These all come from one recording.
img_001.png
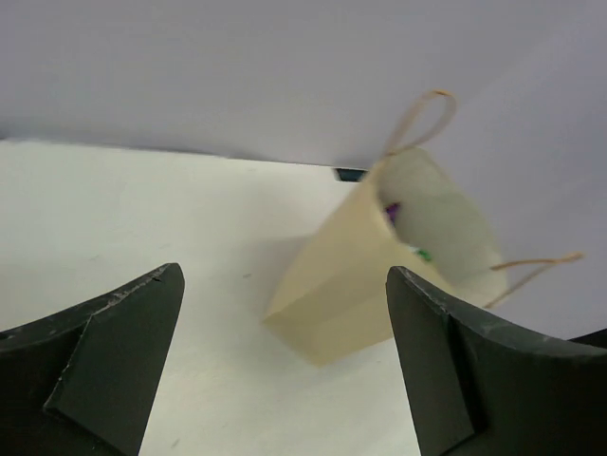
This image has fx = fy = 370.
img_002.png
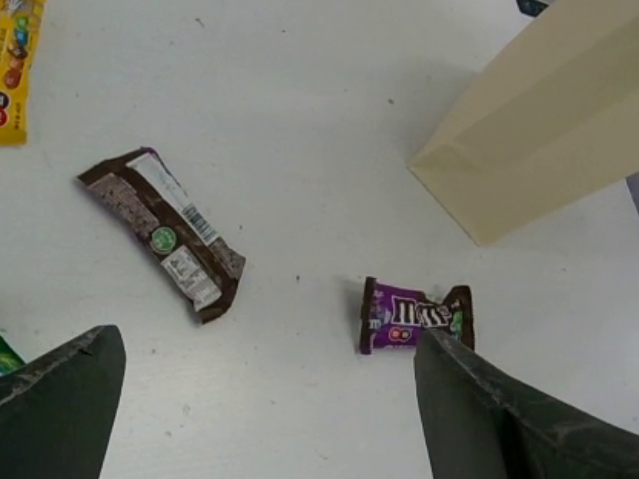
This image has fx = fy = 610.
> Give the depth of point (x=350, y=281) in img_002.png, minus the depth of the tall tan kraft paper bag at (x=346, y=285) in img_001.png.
6.9 cm.
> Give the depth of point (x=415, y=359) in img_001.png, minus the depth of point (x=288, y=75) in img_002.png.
-44.7 cm.
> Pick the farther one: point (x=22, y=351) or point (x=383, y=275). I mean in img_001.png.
Point (x=383, y=275).
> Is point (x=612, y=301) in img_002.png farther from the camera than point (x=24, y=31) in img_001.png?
Yes.
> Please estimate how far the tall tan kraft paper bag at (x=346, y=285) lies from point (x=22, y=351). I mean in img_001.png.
About 39.5 cm.
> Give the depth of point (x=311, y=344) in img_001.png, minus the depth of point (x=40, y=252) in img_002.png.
16.8 cm.
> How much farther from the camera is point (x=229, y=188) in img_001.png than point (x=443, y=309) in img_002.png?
9.2 cm.
